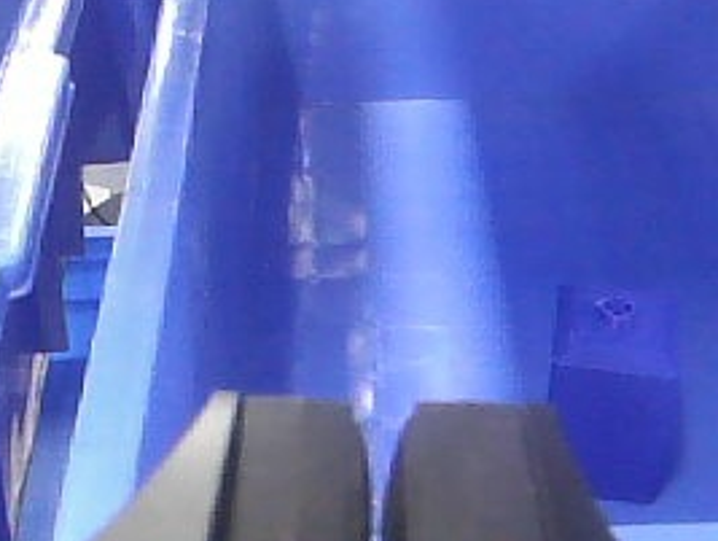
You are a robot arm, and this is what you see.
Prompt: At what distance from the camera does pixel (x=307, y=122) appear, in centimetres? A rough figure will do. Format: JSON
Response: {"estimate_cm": 73}

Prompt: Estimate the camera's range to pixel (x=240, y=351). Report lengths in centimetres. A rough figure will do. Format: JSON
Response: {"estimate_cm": 53}

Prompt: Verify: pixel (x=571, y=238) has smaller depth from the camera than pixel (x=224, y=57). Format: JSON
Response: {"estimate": false}

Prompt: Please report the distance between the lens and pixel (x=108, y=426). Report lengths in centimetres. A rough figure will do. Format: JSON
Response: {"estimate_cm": 33}

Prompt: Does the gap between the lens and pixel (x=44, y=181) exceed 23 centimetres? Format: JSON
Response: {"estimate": true}

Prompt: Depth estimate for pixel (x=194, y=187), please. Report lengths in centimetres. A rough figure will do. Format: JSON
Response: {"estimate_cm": 43}

